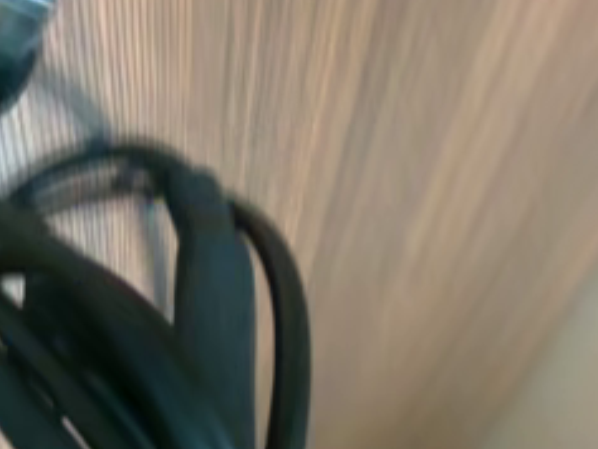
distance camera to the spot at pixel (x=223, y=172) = 28 cm.
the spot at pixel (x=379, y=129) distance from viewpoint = 31 cm.
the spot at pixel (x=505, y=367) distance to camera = 59 cm.
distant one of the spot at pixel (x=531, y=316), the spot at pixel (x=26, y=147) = The spot at pixel (x=531, y=316).
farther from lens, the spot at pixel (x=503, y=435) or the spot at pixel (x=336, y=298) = The spot at pixel (x=503, y=435).
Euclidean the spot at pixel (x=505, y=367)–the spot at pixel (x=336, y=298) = 24 cm.
